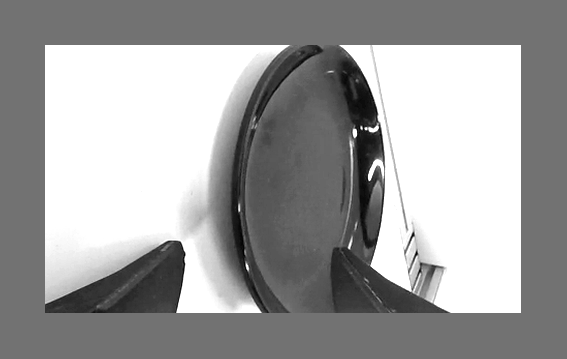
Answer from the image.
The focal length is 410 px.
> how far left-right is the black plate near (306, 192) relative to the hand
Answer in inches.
right: 1.0 inches
